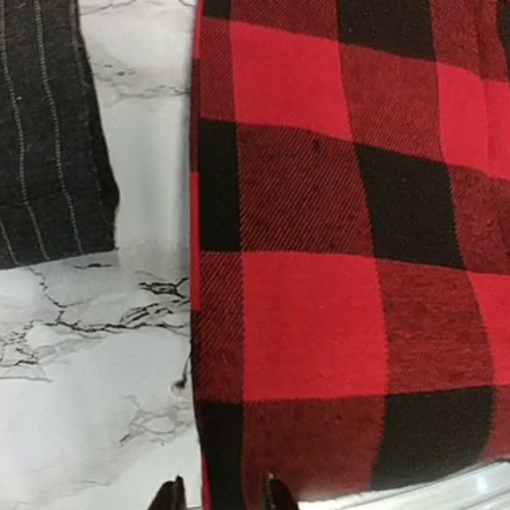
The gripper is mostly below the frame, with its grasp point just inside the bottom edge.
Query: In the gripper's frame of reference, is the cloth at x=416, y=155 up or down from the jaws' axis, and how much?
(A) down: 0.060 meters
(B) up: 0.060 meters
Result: (B) up: 0.060 meters
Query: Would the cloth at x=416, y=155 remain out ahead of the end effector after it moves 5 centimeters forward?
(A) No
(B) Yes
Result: (B) Yes
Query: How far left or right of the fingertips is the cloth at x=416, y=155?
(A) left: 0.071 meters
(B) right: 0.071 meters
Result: (B) right: 0.071 meters
